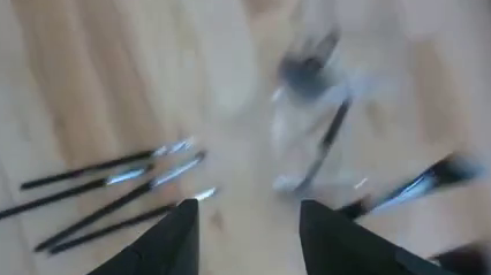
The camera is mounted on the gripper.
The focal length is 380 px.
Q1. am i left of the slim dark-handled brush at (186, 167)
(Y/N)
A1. N

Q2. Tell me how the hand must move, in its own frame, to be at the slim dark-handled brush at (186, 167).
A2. 3.3 cm to the left, 6.4 cm down and 17.9 cm forward

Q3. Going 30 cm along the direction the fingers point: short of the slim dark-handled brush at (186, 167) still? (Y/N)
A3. N

